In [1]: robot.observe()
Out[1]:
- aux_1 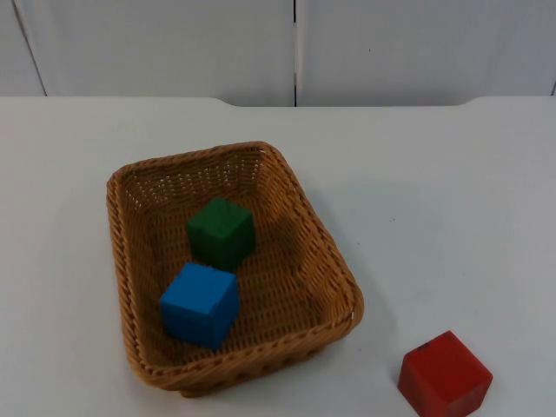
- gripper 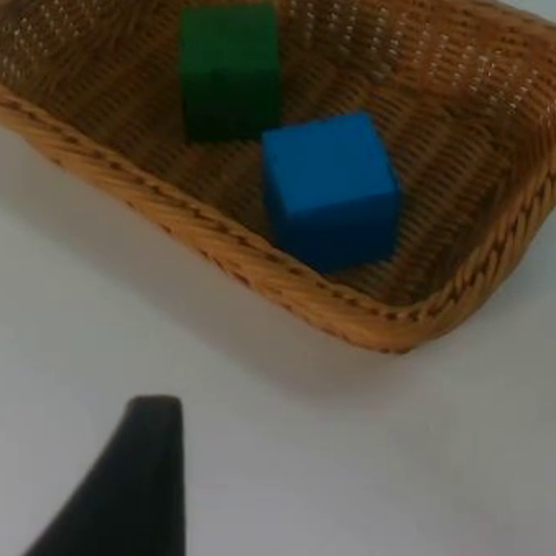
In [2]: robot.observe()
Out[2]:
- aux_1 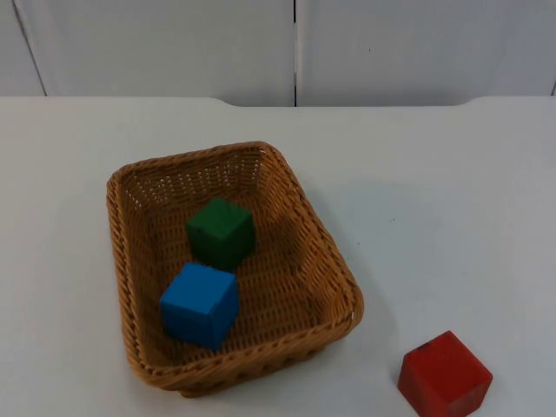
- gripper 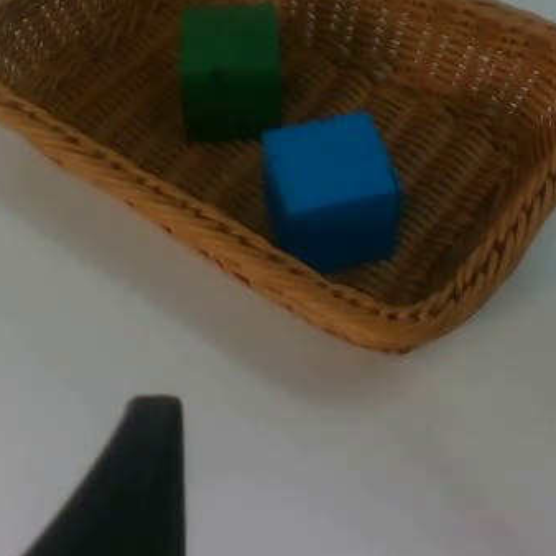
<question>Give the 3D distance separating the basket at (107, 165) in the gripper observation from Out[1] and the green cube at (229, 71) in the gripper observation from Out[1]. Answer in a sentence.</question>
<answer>The direct distance between the basket at (107, 165) in the gripper observation from Out[1] and the green cube at (229, 71) in the gripper observation from Out[1] works out to 8.0cm.</answer>
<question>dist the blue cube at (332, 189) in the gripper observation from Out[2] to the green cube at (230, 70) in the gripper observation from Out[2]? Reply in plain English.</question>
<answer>Straight-line distance, the blue cube at (332, 189) in the gripper observation from Out[2] to the green cube at (230, 70) in the gripper observation from Out[2]: 8.8cm.</answer>
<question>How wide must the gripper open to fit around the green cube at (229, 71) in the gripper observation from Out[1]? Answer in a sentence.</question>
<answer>To fit around the green cube at (229, 71) in the gripper observation from Out[1], the fingers should spread 4.8cm.</answer>
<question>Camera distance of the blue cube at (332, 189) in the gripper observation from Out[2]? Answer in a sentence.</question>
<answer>The depth of the blue cube at (332, 189) in the gripper observation from Out[2] is 42.9cm.</answer>
